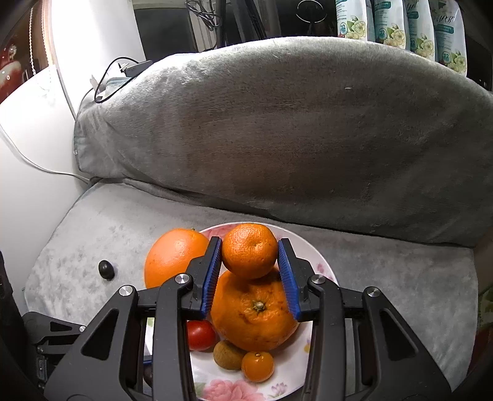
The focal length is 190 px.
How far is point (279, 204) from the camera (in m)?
0.213
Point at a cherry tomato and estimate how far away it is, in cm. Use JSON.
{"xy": [200, 334], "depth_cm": 12.2}
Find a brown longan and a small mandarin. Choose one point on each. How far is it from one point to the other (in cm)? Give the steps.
Brown longan: pixel (227, 354), depth: about 10.8 cm
Small mandarin: pixel (249, 250), depth: about 10.7 cm
Difference in the image plane: about 9.3 cm
Depth difference = 10.8 - 10.7 = 0.1 cm
Total distance = sqrt(difference in the image plane^2 + depth difference^2) = sqrt(9.3^2 + 0.1^2) = 9.3 cm
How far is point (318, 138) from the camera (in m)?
0.141
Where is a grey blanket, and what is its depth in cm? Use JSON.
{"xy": [385, 277], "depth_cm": 14.6}
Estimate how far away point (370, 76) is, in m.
0.092
